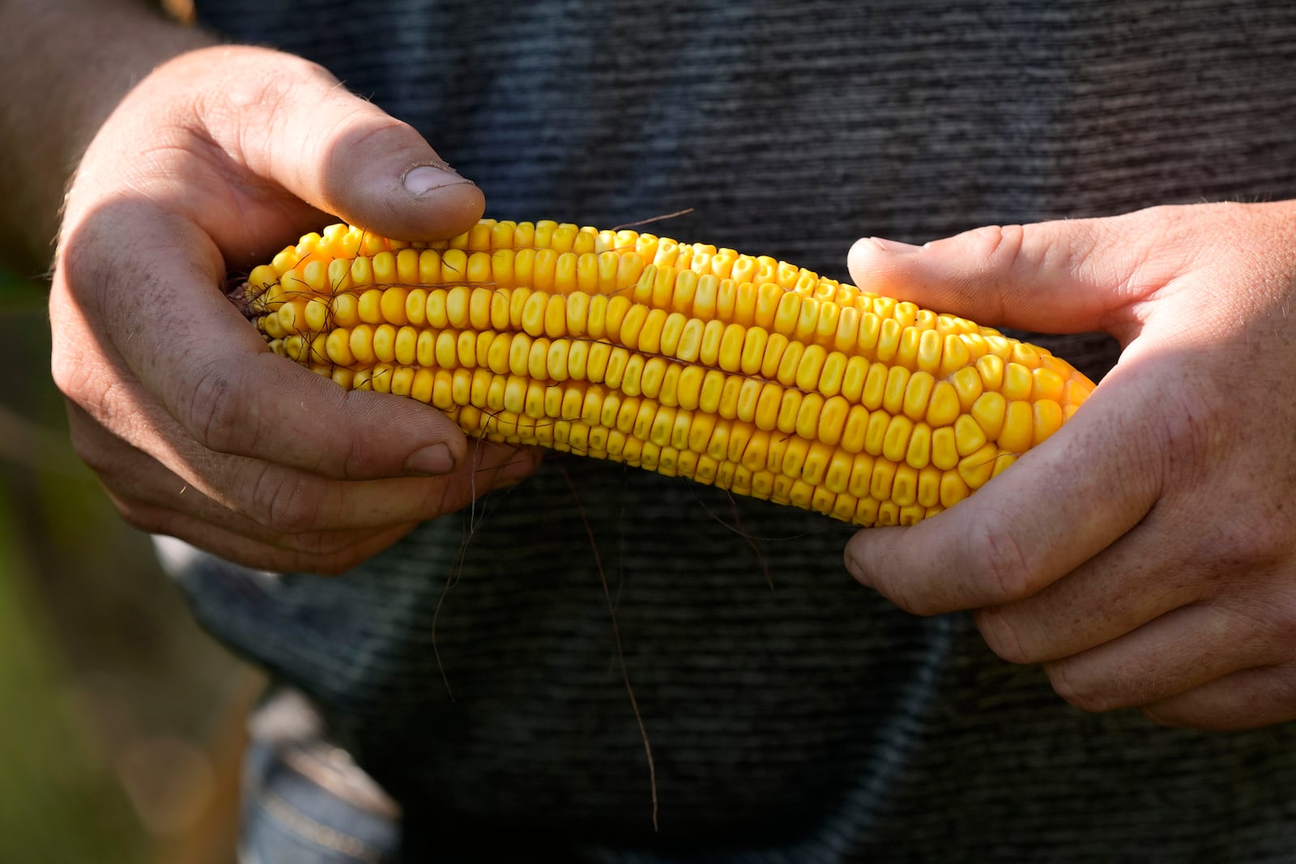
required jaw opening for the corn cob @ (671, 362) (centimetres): 4.8
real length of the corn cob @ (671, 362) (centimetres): 17.5
